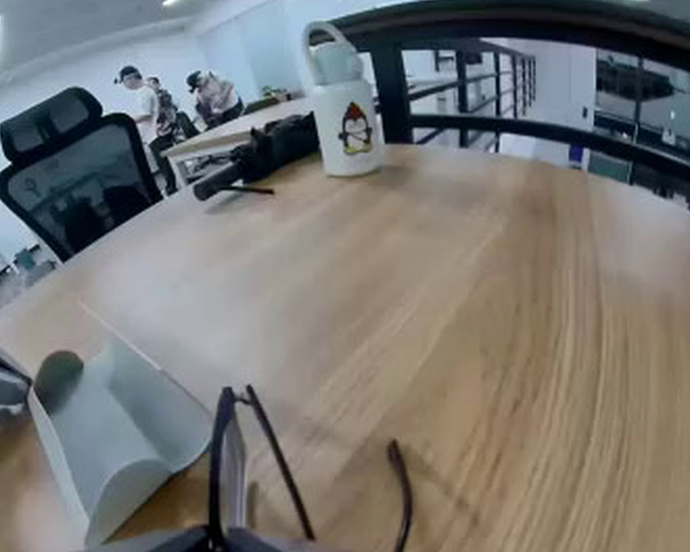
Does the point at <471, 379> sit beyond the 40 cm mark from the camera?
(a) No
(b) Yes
a
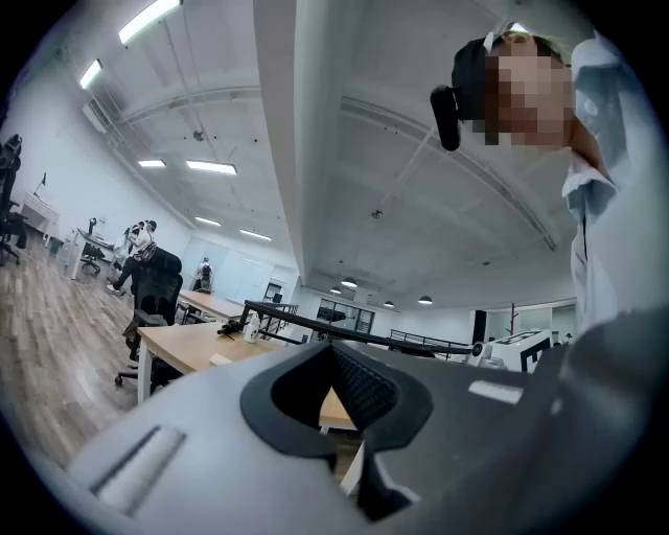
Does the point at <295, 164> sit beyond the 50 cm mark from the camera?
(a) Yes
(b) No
a
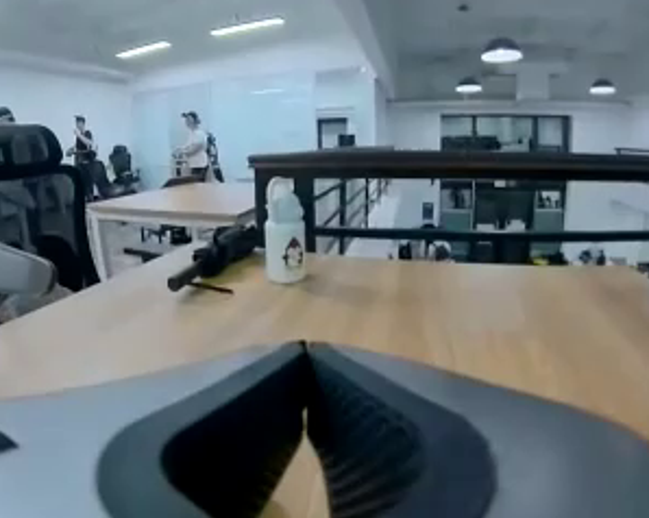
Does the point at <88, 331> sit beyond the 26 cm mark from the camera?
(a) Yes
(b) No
a
